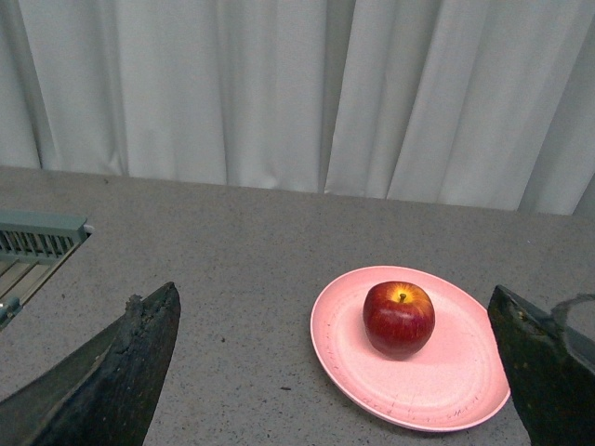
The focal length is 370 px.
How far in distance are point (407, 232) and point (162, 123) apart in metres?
0.50

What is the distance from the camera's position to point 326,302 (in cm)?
46.6

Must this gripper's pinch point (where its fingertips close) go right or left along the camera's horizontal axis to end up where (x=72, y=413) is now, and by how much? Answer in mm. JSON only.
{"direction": "left", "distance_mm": 47}

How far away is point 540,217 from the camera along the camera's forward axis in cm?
73.4

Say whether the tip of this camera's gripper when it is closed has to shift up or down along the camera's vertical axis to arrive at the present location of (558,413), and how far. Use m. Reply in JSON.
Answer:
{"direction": "down", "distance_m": 0.020}

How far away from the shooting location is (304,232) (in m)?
0.63

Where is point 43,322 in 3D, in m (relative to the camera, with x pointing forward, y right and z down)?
(0.440, -0.304, 0.113)

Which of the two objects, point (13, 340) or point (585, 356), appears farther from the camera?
point (13, 340)

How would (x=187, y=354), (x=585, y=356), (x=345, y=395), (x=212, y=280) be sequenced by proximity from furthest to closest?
(x=212, y=280) → (x=187, y=354) → (x=345, y=395) → (x=585, y=356)

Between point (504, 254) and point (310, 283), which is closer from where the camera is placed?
point (310, 283)

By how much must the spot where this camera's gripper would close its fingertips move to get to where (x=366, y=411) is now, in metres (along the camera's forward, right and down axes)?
(0.266, 0.059, 0.164)

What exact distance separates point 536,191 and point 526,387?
31.12 inches

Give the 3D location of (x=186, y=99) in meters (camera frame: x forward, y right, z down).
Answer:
(0.673, -0.201, -0.234)

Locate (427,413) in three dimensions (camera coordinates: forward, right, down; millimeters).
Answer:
(367, 130, 185)

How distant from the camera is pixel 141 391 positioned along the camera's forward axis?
0.08 m

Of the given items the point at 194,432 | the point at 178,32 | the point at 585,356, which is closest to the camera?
the point at 585,356

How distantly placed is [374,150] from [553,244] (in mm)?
360

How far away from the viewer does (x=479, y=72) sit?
61.6cm

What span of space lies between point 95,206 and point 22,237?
12.2 centimetres

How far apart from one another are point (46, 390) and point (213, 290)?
0.45m

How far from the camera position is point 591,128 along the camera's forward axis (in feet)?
2.14

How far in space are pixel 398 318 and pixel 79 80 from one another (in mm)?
682

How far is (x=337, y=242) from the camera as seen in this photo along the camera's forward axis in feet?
2.02

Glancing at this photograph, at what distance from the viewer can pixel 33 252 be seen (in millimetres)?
635

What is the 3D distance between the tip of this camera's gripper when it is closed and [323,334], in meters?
0.35

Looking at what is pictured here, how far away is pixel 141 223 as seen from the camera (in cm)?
62.7
